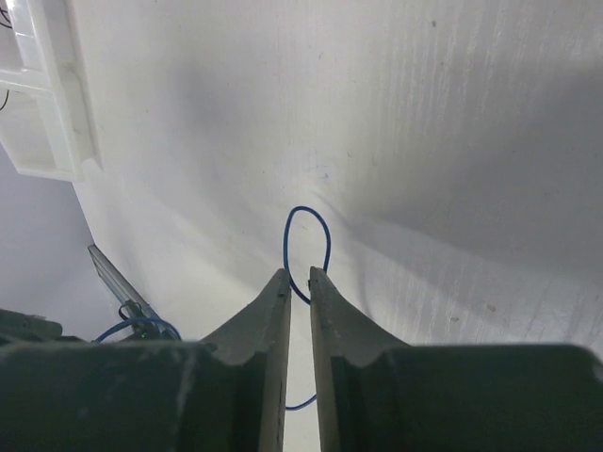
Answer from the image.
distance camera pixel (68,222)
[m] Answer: 0.723
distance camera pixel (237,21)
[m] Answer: 0.164
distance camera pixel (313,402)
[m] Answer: 0.257
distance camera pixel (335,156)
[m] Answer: 0.152
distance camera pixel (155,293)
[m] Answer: 0.484
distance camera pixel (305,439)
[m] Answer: 0.292
